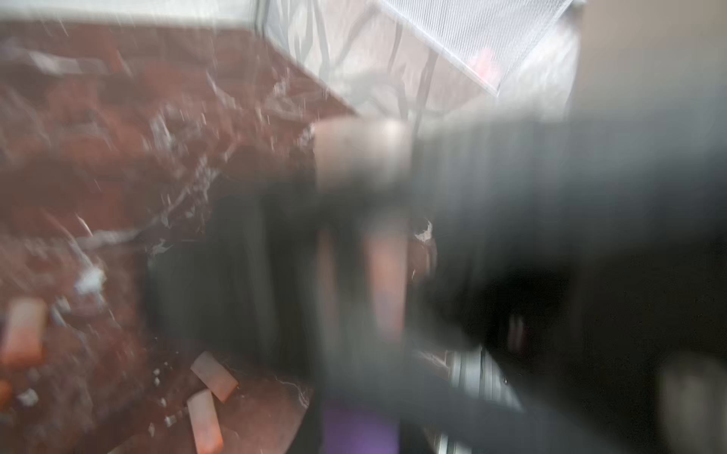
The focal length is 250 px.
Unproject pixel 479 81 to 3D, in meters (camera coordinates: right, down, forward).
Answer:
(0.243, -0.281, 0.532)

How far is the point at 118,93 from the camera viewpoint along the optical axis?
339mm

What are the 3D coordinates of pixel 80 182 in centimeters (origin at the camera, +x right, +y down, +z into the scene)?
(-28.1, -4.0, 25.3)

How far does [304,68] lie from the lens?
71.1 centimetres

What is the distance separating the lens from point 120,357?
0.193m

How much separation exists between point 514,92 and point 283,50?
1.963ft

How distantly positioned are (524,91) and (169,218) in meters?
0.662

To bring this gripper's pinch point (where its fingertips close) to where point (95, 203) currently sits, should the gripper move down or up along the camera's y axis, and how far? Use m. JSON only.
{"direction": "up", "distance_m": 0.071}

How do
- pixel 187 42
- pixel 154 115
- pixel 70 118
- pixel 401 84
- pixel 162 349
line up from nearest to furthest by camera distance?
pixel 162 349
pixel 70 118
pixel 154 115
pixel 187 42
pixel 401 84

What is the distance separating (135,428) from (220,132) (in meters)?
0.337

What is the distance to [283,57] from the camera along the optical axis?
63.5 centimetres

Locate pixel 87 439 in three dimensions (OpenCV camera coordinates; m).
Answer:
(-0.178, 0.129, 0.164)

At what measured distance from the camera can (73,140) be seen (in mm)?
275

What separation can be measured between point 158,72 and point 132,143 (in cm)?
16.9

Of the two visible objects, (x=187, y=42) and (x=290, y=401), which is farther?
(x=187, y=42)

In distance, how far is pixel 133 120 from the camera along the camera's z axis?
0.324m

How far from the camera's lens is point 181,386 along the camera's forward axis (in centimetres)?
19.9

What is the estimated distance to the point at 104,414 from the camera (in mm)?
173

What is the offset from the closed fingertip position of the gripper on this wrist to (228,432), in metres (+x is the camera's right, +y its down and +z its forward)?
(-0.102, 0.097, 0.101)

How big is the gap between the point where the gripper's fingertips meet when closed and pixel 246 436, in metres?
0.171

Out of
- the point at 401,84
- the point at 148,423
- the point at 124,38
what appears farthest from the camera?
the point at 401,84

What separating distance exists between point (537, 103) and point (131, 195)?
0.705 meters

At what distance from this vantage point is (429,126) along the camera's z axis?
25.83 inches

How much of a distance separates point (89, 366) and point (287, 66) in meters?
0.623

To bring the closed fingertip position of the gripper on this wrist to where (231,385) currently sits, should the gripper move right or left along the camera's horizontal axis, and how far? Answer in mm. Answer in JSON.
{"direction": "left", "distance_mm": 108}

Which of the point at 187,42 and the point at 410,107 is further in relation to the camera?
the point at 410,107
